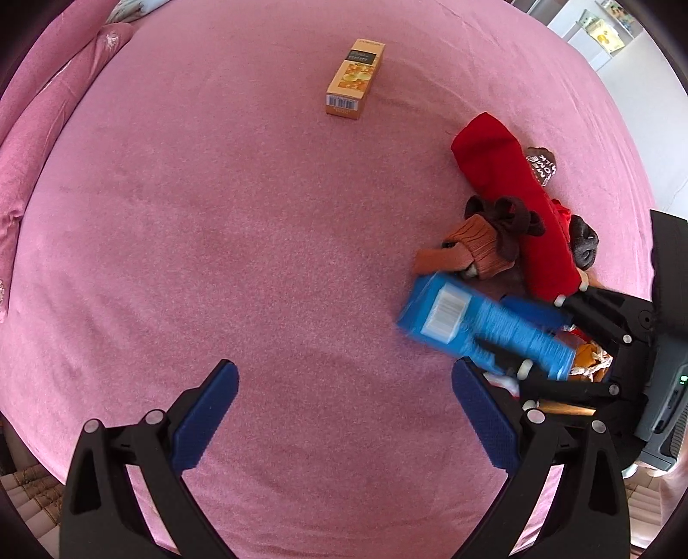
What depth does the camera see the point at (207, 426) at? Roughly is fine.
Around 77 millimeters
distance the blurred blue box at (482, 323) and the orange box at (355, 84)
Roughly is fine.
Around 238 millimeters
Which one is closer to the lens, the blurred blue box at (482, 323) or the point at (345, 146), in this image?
The blurred blue box at (482, 323)
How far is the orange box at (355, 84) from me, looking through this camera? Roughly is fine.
Around 198 millimeters
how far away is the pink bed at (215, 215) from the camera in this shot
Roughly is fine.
Around 200 millimeters
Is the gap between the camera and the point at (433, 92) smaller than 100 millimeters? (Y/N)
N
